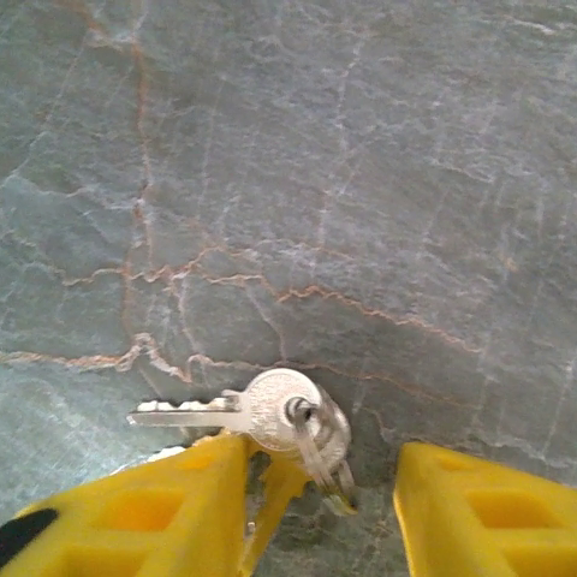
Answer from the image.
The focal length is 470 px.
Relative to where the gripper currently aims, the small silvery metal key located at column 251, row 411 lies 15 millimetres to the left and 9 millimetres up.
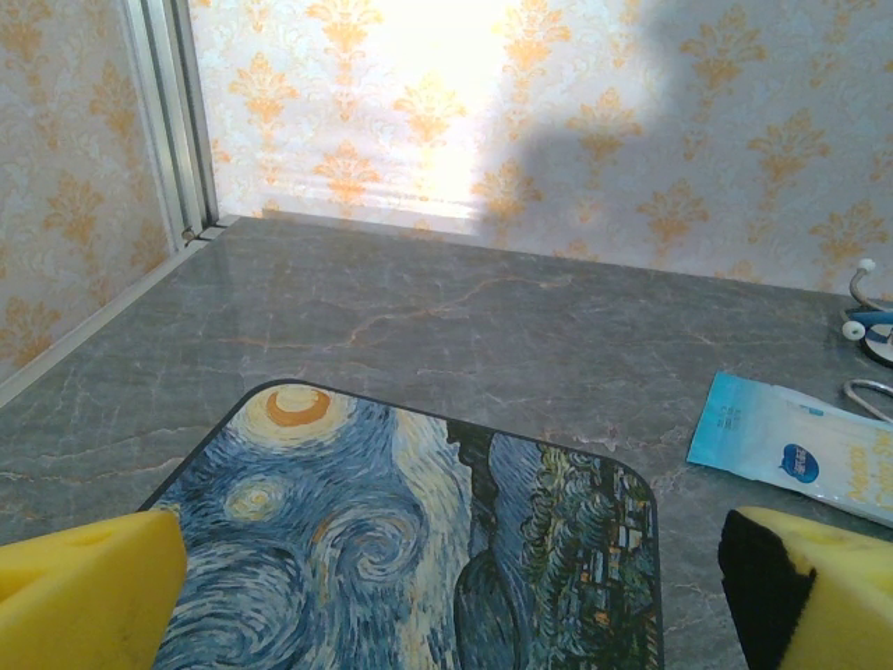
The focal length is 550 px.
Relative to where the gripper currently aims, the starry-night patterned box located at column 419, row 543 lies 7 millimetres to the left and 32 millimetres down.
